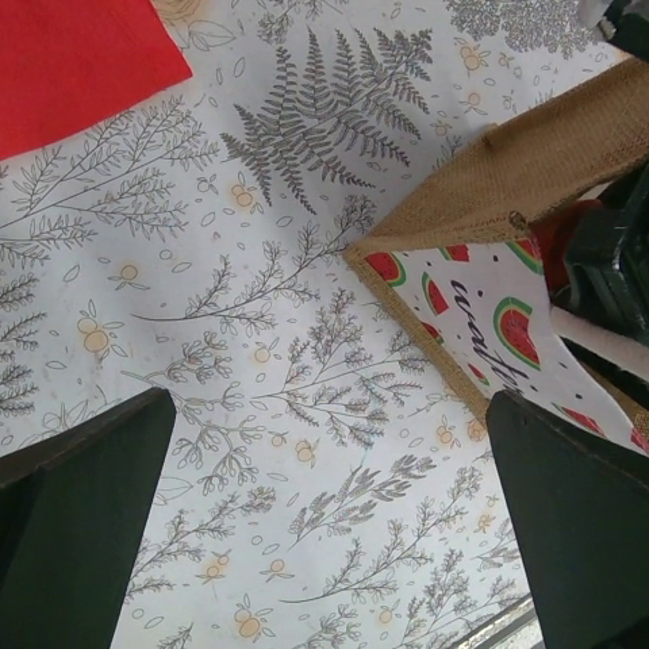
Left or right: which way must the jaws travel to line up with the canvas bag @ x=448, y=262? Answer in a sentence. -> To line up with the canvas bag @ x=448, y=262, the gripper must shift right.
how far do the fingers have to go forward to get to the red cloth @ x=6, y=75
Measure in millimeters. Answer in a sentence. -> The gripper's remaining advance to be level with the red cloth @ x=6, y=75 is 185 mm.
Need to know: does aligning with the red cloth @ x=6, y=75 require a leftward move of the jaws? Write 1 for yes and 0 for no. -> 1
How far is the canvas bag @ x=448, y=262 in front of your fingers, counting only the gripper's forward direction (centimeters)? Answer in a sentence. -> Projected onto the approach axis, the distance from the fingertips to the canvas bag @ x=448, y=262 comes to 9.7 cm.
